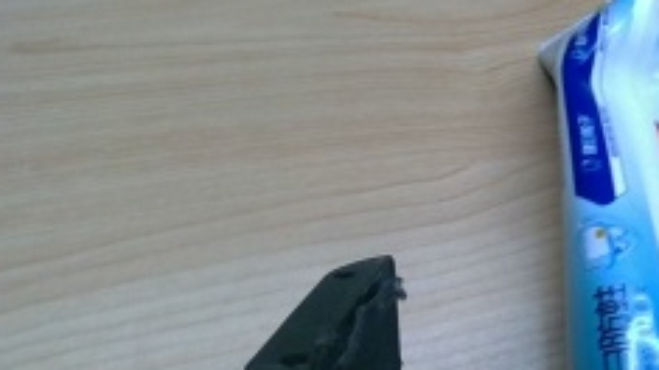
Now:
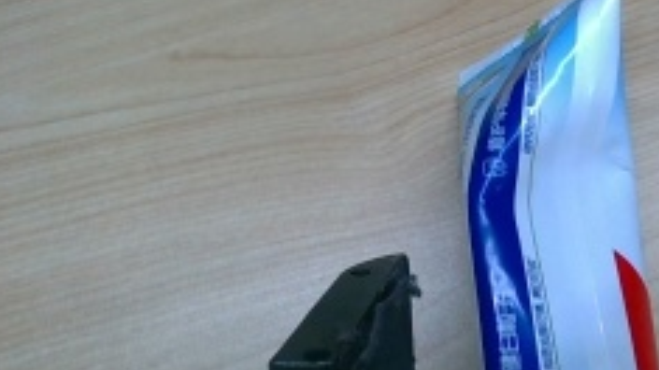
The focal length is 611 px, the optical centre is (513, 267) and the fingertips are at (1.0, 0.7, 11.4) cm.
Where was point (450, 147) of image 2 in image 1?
[533, 84]
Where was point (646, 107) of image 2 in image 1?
out of view
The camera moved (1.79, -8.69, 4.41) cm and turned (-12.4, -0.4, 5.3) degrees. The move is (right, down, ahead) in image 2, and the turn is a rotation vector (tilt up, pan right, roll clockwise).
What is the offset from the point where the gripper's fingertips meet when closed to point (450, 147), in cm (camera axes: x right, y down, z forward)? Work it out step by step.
Same point in image 1: (533, 84)
Lens distortion: small
Corrected for the turn = (533, 84) rotated by (12.4, 0.4, -5.3) degrees = (514, -74)
Shift in y = -74 − 147 = -221 px
Pixels from centre = -74 − 267 = -341 px
Depth = (focal length × move down − pixels from centre × move ahead) ÷ shift = (611 × (-8.69) − (-341) × 4.41) ÷ (-221) = (-5309.59 − (-1503.81)) ÷ (-221) = -3805.78 ÷ (-221) = 17.2 cm
Right of the camera = (x − centre x) × depth ÷ focal length = (450 − 513) × 17.2 ÷ 611 = -1.8 cm
Down from the camera = (y − centre y) × depth ÷ focal length = (147 − 267) × 17.2 ÷ 611 = -3.4 cm
Offset = (right, down, depth) − fingertips = (-1.8, -3.4, 17.2) − (1.0, 0.7, 11.4) = (-2.8, -4.1, 5.8) cm
Between the fingers? no
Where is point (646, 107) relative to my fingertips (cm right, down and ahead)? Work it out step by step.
Same point in image 1: out of view, so can't triangulate
Estimated depth ≈ 18.0 cm
Right of the camera = (x − centre x) × depth ÷ focal length = (646 − 513) × 18.0 ÷ 611 = 3.9 cm
Down from the camera = (y − centre y) × depth ÷ focal length = (107 − 267) × 18.0 ÷ 611 = -4.7 cm
Offset = (right, down, depth) − fingertips = (3.9, -4.7, 18.0) − (1.0, 0.7, 11.4) = (2.9, -5.4, 6.6) cm
Between the fingers? no
